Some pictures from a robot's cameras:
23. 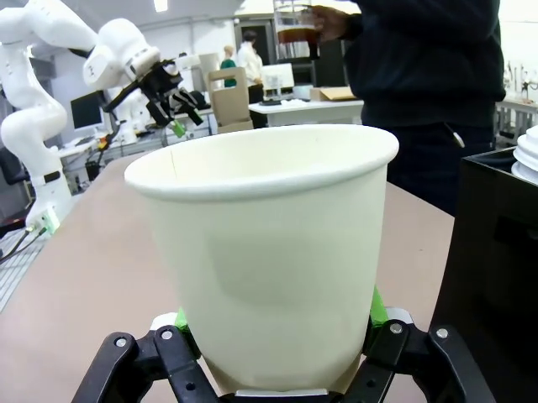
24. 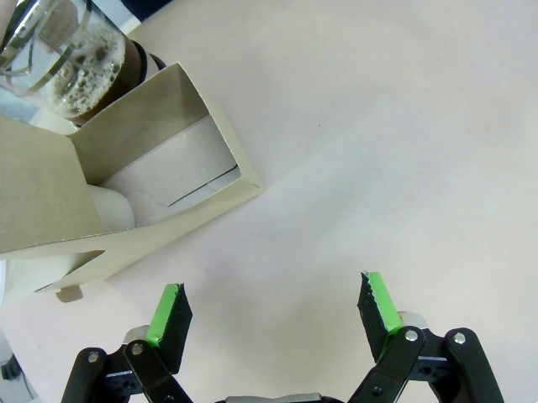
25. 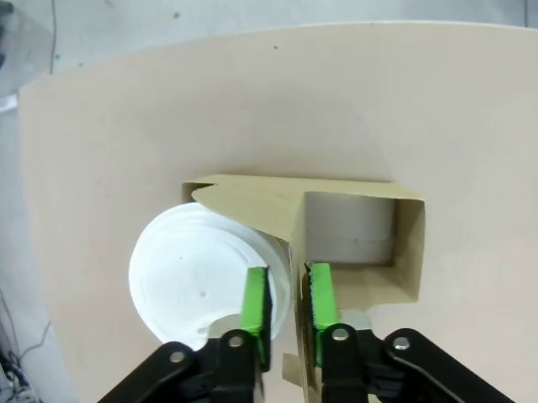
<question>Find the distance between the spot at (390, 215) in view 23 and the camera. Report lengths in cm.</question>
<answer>38.9 centimeters</answer>
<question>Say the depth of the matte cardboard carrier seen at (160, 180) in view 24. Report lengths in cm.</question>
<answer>25.7 centimeters</answer>
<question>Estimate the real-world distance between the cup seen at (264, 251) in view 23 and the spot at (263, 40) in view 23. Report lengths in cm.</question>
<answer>686.2 centimeters</answer>
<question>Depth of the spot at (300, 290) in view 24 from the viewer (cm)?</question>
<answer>23.4 centimeters</answer>
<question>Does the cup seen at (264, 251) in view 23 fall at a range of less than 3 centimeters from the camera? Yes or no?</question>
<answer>no</answer>
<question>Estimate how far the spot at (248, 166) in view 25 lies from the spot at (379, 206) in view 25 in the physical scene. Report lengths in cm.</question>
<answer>13.1 centimeters</answer>
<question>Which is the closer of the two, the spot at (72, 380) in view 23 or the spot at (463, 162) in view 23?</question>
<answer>the spot at (463, 162) in view 23</answer>
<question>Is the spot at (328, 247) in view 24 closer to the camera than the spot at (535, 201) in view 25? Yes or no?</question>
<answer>yes</answer>
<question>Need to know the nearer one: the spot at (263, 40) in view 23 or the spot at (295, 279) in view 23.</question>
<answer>the spot at (295, 279) in view 23</answer>
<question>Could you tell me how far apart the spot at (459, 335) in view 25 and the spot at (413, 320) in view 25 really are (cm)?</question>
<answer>6.2 centimeters</answer>
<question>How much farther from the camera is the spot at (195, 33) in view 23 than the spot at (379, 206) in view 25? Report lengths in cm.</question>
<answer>528.4 centimeters</answer>
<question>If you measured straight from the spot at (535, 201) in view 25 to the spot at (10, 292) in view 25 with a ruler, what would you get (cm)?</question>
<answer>191.6 centimeters</answer>
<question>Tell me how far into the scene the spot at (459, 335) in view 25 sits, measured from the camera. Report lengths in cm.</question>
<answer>35.0 centimeters</answer>
